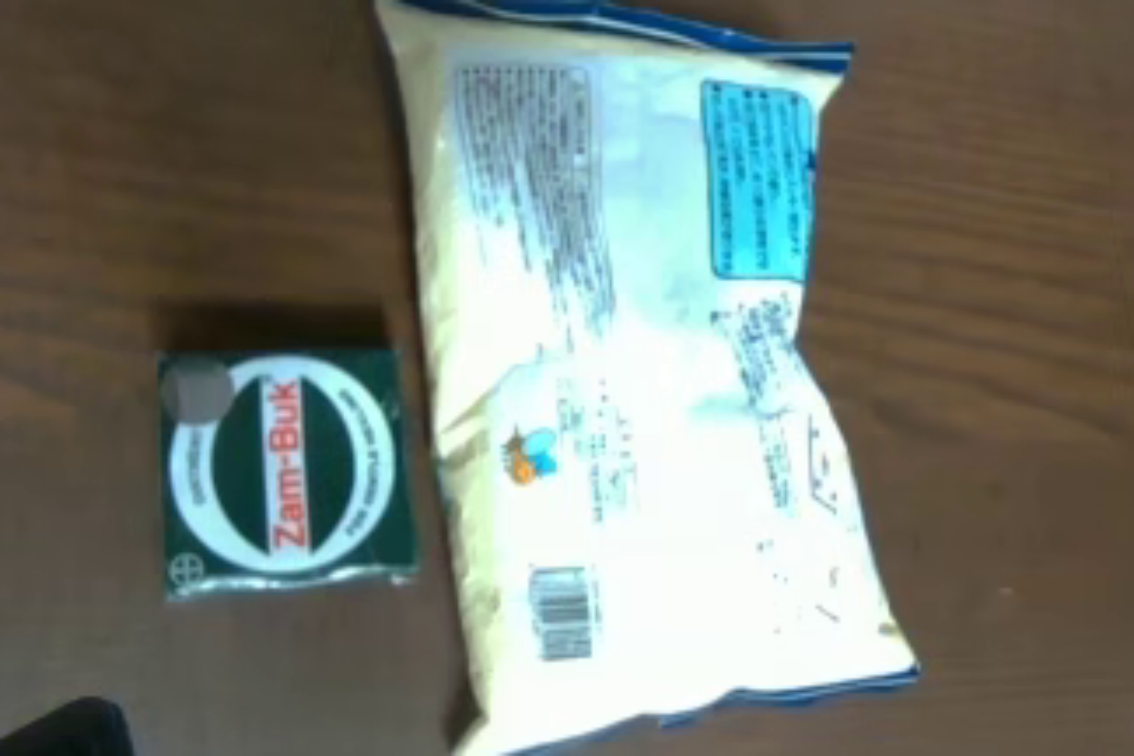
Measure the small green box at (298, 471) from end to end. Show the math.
Real size ~ 6.0 cm
Edges: (166, 476), (407, 467)
Size in the image = sqrt((407 - 166)**2 + (476 - 467)**2) = 241 px
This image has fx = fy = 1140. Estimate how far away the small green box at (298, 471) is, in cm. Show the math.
Depth = focal length * real size / size in the image = 1140 * 6.0 / 241 = 28.4 cm
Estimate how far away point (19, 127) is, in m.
0.31
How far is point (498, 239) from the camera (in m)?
0.30
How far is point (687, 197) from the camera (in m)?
0.29
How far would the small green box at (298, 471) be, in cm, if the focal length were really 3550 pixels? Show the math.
Depth = focal length * real size / size in the image = 3550 * 6.0 / 241 = 88.4 cm
